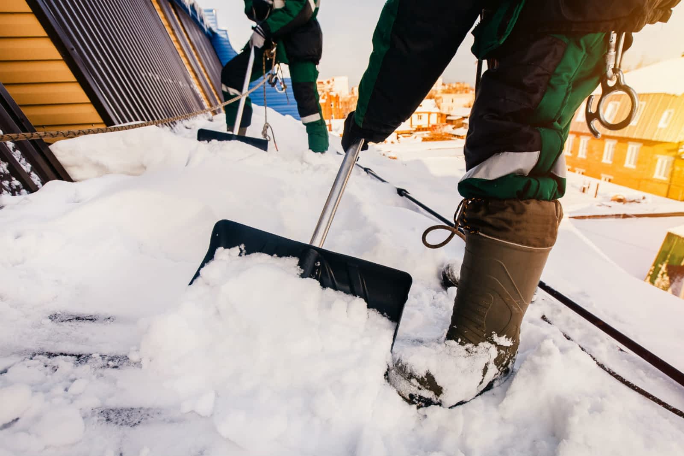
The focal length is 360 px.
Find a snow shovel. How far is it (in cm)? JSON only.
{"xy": [319, 259], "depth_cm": 87.8}
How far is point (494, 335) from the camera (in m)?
0.74
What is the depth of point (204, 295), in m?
0.79
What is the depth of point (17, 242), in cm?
93.6
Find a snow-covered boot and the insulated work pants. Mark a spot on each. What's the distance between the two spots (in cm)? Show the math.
Snow-covered boot: at (484, 300), depth ≈ 72.6 cm
Insulated work pants: at (529, 116), depth ≈ 66.2 cm
Offset in the image plane ≈ 35.9 cm
Depth offset = 72.6 - 66.2 = 6.4 cm
Straight-line distance = sqrt(offset in the image plane^2 + depth offset^2) = sqrt(35.9^2 + 6.4^2) = 36.5 cm
